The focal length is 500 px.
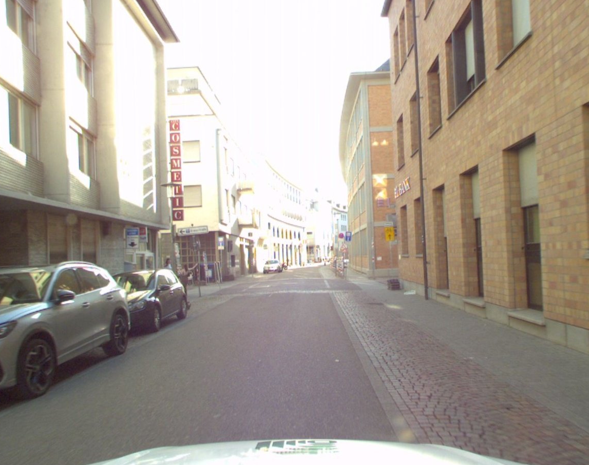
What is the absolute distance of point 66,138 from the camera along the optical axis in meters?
13.3

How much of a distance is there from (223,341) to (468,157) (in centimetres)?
746

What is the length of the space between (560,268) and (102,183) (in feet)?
46.1

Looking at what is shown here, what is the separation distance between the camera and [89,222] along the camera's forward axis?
1611 cm

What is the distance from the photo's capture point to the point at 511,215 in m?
10.1

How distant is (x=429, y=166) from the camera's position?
1628cm

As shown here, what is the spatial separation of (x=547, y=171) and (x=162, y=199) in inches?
717

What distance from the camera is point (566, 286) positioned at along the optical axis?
25.2 ft

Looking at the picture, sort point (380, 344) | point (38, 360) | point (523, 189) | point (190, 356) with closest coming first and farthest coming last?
point (38, 360), point (190, 356), point (380, 344), point (523, 189)

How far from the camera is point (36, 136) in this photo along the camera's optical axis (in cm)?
1294

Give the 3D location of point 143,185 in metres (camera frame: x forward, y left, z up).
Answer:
(20.64, 6.26, 1.91)

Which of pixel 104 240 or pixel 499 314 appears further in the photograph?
pixel 104 240

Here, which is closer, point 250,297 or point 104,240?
point 104,240

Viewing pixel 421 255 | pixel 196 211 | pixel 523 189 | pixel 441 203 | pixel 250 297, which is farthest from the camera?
pixel 196 211

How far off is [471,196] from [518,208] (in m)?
3.03

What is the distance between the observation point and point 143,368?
7.15m

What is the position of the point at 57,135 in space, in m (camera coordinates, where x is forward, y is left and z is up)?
(13.02, 6.18, 2.48)

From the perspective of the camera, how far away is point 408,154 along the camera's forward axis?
19.9m

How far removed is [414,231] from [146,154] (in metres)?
11.5

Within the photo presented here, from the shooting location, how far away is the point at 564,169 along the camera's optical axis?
302 inches

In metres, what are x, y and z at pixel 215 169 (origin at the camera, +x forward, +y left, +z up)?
(34.87, 5.51, 4.29)

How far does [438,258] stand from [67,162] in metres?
11.3

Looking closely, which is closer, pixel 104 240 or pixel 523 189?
pixel 523 189
